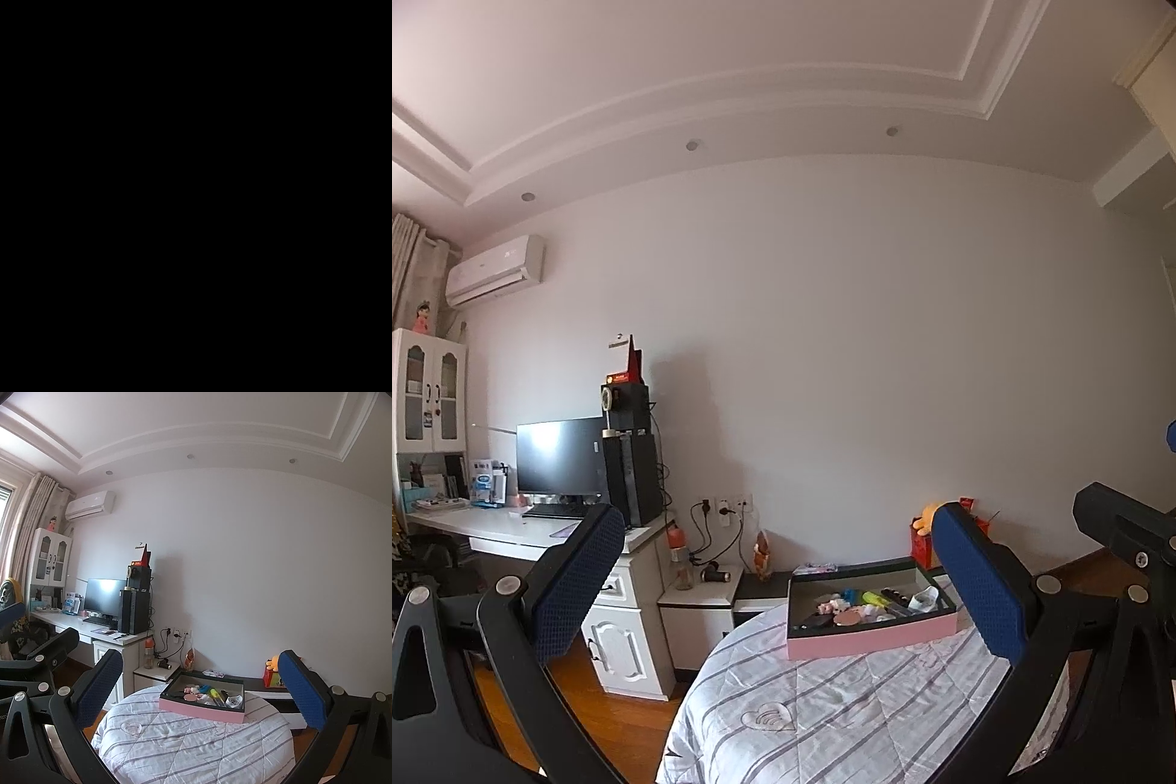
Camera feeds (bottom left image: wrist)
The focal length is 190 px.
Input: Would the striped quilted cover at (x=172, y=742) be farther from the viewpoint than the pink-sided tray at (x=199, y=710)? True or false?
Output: false
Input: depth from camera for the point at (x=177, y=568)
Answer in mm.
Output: 1749 millimeters
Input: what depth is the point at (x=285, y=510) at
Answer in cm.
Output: 158.8 centimeters
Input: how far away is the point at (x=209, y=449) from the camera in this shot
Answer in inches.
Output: 58.5 inches
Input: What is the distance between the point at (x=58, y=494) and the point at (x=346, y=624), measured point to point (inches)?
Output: 155.2 inches
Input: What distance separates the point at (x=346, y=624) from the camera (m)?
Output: 1.351 meters
